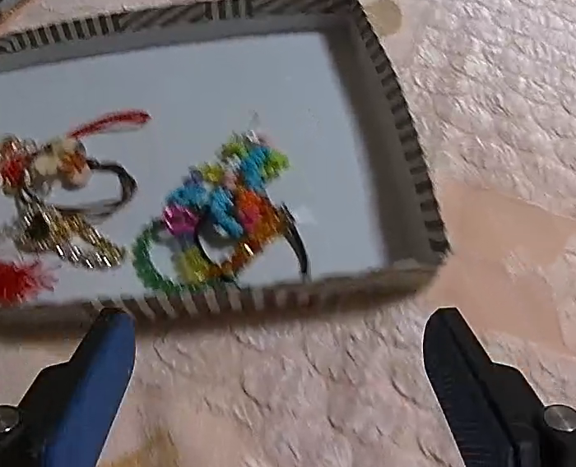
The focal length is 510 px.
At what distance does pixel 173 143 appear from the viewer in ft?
1.071

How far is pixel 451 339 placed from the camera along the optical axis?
0.106m

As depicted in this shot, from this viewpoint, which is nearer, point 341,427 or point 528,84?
point 341,427

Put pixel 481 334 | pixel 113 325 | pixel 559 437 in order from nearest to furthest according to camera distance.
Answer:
1. pixel 559 437
2. pixel 113 325
3. pixel 481 334

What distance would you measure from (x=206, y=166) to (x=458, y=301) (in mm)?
172

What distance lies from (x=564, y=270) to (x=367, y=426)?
0.507ft

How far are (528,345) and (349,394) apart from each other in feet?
0.345

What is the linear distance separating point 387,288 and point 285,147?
117 mm

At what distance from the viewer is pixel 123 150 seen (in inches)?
12.73

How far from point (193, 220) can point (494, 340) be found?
18.4cm

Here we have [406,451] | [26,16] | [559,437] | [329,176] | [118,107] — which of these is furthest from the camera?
[26,16]

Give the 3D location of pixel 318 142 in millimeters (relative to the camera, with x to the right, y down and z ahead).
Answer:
(20, -59, 327)

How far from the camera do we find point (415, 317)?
268 millimetres

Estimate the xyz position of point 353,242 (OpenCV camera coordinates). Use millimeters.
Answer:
(38, 5, 291)

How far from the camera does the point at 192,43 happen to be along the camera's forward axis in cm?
37.5

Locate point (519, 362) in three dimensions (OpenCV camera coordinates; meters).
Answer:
(0.127, 0.073, 0.254)

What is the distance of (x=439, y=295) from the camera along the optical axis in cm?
27.4

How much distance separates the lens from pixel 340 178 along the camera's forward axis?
0.312m

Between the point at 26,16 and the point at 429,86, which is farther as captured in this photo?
the point at 26,16

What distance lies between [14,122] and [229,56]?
174 mm

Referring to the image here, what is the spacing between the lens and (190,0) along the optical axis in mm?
414

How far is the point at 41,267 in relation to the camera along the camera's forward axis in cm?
27.9

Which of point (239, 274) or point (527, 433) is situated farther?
point (239, 274)
